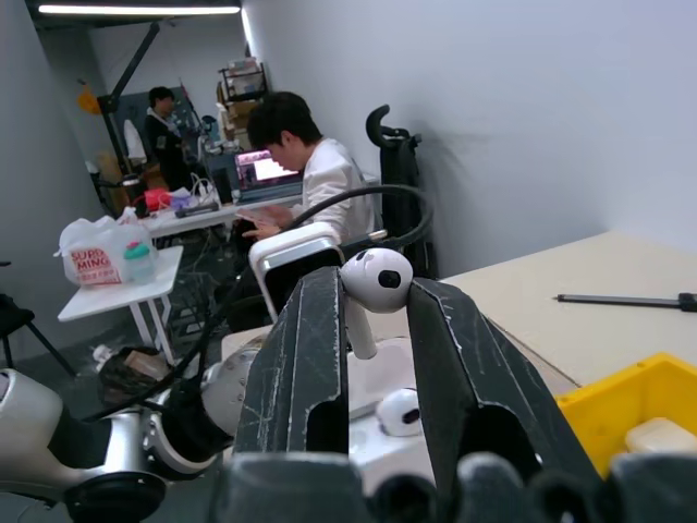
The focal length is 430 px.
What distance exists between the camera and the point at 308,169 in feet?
4.69

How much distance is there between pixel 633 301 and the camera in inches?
23.48

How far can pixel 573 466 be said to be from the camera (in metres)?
0.06

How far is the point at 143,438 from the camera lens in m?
0.32

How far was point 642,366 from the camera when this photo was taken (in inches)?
14.56

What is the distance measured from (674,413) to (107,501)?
0.46m

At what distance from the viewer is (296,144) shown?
146.2cm

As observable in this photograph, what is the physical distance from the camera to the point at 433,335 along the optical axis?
0.252 feet

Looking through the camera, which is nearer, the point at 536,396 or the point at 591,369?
the point at 536,396

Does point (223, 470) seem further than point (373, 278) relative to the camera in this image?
No

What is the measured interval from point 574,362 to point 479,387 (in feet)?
1.70

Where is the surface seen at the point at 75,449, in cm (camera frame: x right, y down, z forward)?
(-17.9, 12.7, 28.6)

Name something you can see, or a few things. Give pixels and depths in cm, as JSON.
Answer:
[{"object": "tiny glossy white earbud", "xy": [377, 286], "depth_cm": 9.8}]

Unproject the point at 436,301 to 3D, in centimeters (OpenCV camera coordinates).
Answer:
(1.8, 0.8, 8.1)

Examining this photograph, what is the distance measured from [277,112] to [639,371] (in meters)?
1.29

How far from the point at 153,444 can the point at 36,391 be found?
84 millimetres

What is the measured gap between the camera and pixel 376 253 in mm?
101

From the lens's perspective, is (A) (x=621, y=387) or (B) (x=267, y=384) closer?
(B) (x=267, y=384)
